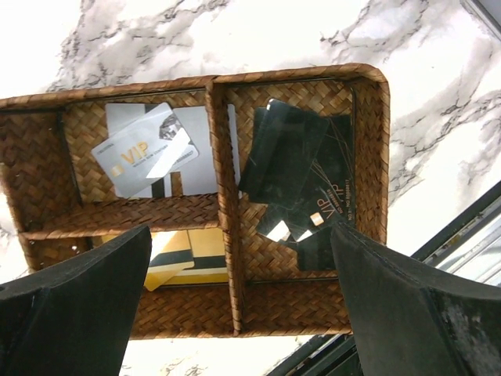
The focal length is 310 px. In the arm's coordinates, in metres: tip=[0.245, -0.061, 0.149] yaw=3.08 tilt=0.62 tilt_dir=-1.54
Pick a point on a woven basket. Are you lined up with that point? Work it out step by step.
Woven basket: pixel (63, 203)
Where the gripper would land if lowered vertically: (256, 175)
Offset right in the picture ~ -0.170 m
Offset up in the picture ~ -0.021 m
Picture right, in the arm's axes = (cos(yaw), sin(yaw)) = (cos(3.08), sin(3.08)) = (-0.998, 0.062)
Picture up, in the arm's axes = (-sin(yaw), cos(yaw)) = (-0.062, -0.998)
Move = offset right * picture right + offset up * picture up = -0.170 * (-0.998, 0.062) + (-0.021) * (-0.062, -0.998) = (0.171, 0.010) m
Target = tip + move = (0.245, -0.061) + (0.171, 0.010) = (0.416, -0.051) m
Length of the move = sqrt(0.171**2 + 0.010**2) = 0.171 m
Lined up (within 0.02 m)? 0.171 >= 0.02, so no
